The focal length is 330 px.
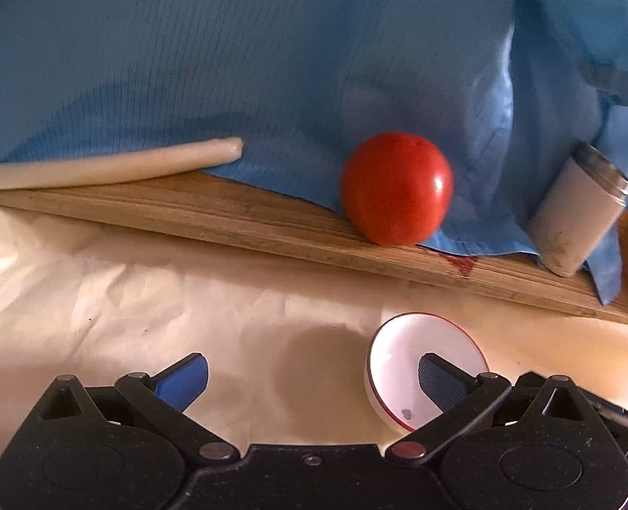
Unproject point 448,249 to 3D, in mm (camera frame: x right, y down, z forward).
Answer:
(95, -5, 216)

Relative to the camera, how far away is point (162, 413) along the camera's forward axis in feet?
0.227

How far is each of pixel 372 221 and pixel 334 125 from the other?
0.249ft

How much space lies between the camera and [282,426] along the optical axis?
171 millimetres

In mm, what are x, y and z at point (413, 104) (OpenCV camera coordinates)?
(63, -97, 187)

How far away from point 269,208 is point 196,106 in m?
0.096

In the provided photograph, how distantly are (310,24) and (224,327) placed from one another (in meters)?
0.209

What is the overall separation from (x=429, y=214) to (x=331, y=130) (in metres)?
0.090

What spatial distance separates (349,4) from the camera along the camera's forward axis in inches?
6.03

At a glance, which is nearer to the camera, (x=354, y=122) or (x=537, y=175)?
(x=354, y=122)

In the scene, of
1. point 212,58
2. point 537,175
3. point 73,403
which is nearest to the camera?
point 73,403

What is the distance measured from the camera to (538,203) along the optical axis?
23.8 centimetres

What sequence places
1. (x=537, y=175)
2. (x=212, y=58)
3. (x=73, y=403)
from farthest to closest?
(x=537, y=175) > (x=212, y=58) > (x=73, y=403)

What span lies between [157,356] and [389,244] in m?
0.165

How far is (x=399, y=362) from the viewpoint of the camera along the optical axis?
0.201 m

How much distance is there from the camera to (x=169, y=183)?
210mm

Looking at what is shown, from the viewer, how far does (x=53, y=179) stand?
17.8cm

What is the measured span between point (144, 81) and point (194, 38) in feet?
0.155

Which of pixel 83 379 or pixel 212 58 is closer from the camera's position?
pixel 83 379

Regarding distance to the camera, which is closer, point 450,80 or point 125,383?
point 125,383

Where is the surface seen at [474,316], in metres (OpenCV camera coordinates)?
(0.133, 0.049, 0.243)

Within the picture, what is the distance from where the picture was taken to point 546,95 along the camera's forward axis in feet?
0.603

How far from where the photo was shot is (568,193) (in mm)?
200
